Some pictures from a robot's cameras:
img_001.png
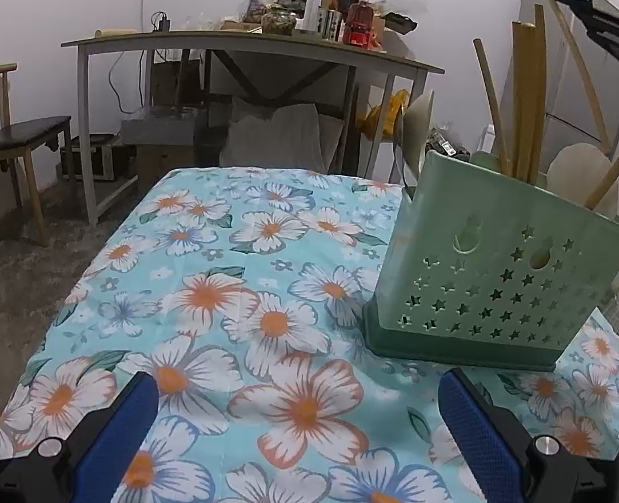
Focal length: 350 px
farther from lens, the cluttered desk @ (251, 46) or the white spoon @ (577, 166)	cluttered desk
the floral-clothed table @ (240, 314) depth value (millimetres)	214
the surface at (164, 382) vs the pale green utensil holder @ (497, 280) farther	pale green utensil holder @ (497, 280)
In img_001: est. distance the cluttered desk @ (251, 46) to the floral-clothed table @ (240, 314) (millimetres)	915
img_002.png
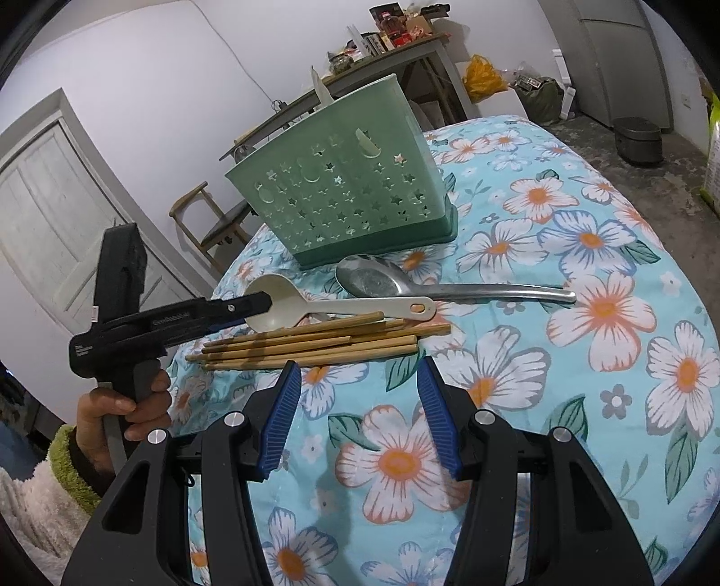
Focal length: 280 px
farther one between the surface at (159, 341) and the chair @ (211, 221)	chair @ (211, 221)
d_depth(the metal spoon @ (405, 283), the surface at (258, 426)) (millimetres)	130
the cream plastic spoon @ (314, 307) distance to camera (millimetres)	230
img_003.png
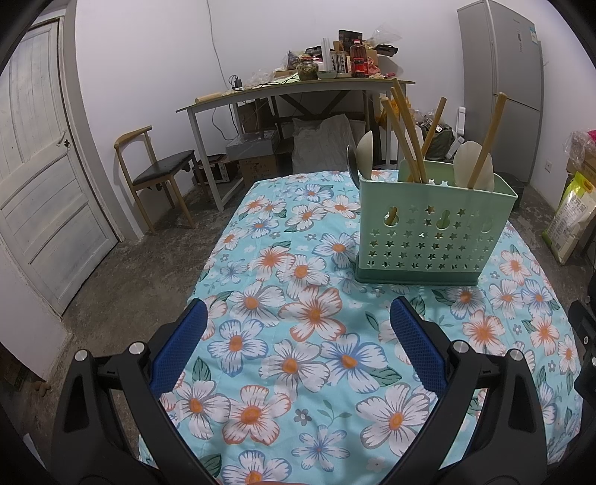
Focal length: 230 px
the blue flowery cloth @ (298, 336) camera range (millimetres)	226
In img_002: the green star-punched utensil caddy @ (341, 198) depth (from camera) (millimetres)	227
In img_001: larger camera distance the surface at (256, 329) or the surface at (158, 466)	surface at (256, 329)
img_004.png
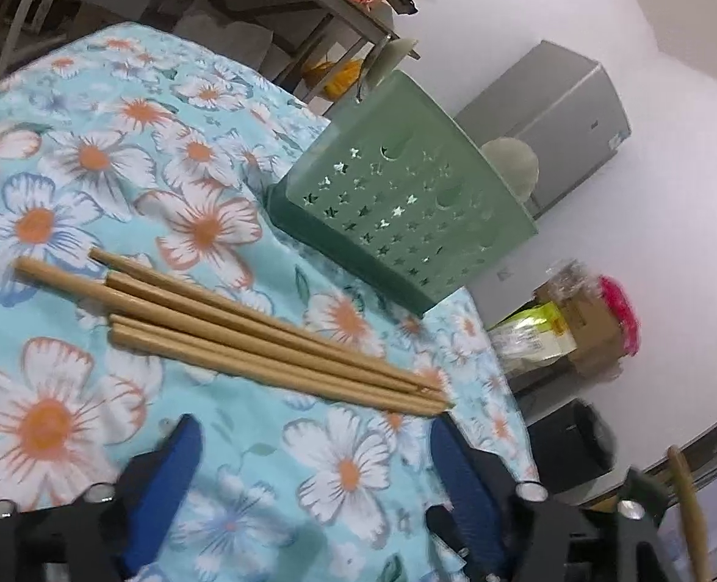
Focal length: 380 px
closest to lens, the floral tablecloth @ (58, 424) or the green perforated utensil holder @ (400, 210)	floral tablecloth
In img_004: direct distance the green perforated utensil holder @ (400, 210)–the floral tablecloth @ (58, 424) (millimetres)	247
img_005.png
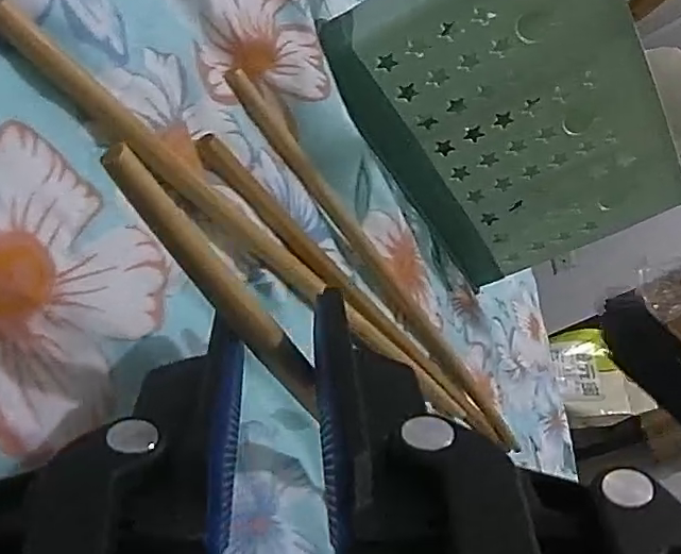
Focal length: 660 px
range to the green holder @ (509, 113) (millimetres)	294
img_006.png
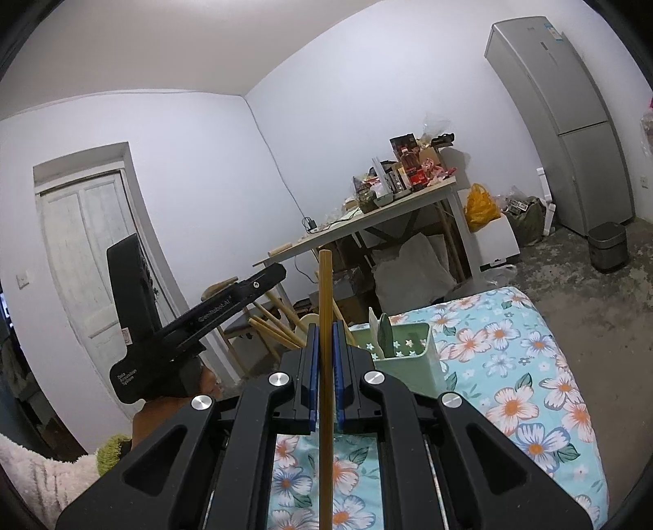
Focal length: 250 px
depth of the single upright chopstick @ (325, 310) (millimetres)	115
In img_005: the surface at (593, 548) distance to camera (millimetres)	73
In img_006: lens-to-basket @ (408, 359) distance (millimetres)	208
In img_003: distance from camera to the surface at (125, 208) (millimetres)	1197
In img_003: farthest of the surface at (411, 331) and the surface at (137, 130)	surface at (137, 130)
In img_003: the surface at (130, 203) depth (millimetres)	1231
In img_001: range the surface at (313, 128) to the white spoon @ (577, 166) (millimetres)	1402
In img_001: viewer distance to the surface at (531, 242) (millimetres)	183
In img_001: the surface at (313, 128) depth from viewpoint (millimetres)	1494
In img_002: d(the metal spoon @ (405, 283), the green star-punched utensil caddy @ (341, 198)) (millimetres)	91
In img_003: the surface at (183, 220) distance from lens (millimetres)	1444
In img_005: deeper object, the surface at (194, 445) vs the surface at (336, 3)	surface at (336, 3)
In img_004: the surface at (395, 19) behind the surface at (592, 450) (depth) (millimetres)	618
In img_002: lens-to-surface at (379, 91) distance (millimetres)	145
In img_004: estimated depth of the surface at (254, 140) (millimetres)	292
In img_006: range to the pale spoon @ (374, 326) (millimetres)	234
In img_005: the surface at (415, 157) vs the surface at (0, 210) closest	surface at (0, 210)
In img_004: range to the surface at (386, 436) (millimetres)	203
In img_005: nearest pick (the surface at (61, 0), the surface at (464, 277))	surface at (61, 0)
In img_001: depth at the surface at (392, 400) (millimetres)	177
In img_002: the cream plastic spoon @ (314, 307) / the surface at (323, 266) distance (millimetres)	67
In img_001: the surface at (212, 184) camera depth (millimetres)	415
